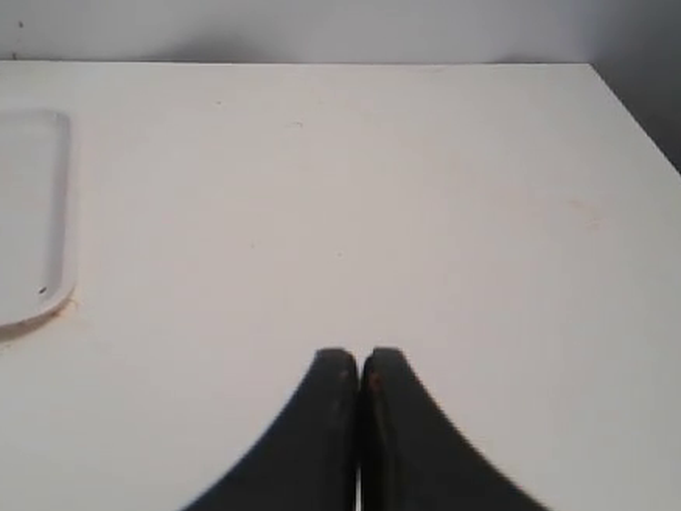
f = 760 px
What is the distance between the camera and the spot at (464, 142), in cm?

59.0 cm

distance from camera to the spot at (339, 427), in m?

0.091 m

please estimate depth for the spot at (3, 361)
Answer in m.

0.386 m

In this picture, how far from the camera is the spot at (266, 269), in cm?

45.3 cm

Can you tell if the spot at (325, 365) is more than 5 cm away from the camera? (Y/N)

Y

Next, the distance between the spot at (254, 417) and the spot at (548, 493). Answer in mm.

134 mm

